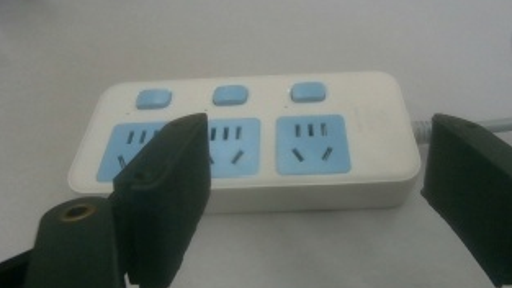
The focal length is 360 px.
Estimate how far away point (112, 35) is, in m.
0.278
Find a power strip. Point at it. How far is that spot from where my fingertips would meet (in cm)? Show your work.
Where the fingertips would meet: at (315, 133), depth ≈ 11.2 cm
Power strip: at (313, 148), depth ≈ 17.0 cm
Ahead = object depth − fingertip depth = 17.0 − 11.2 = 5.8 cm
Right of the fingertips ≈ 0.4 cm
Down from the fingertips ≈ 1.0 cm
Total distance = √(ahead² + right² + down²) = √(5.8² + 0.4² + 1.0²) = 5.9 cm
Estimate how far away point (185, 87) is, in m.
0.199
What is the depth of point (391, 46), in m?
0.258
